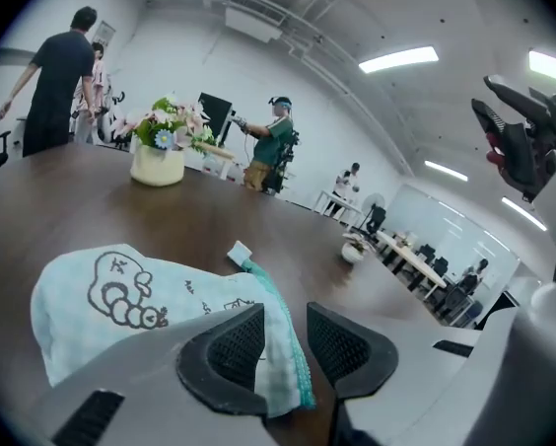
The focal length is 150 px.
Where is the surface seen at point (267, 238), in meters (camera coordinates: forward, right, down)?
(0.298, -0.021, 0.031)

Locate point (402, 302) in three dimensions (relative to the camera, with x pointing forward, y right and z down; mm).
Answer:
(294, 334, 211)

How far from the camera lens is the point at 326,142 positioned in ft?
10.509

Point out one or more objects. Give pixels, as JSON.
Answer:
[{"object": "pouch", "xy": [114, 301]}]

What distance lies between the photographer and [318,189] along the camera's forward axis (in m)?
3.758

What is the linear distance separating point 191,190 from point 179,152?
0.092 m

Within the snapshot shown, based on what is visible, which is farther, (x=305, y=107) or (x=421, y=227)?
(x=421, y=227)

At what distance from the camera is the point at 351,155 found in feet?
11.489

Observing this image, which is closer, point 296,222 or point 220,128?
point 296,222

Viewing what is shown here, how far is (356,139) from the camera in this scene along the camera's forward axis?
332.1cm

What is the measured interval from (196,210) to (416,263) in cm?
157.4

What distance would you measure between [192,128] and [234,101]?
3047 millimetres

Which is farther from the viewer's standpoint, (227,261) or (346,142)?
(346,142)

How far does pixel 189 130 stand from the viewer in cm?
26.0

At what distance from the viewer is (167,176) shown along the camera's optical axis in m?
0.277

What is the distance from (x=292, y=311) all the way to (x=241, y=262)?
9.3 centimetres

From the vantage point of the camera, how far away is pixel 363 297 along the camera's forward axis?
0.251m

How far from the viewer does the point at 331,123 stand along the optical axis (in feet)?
9.838
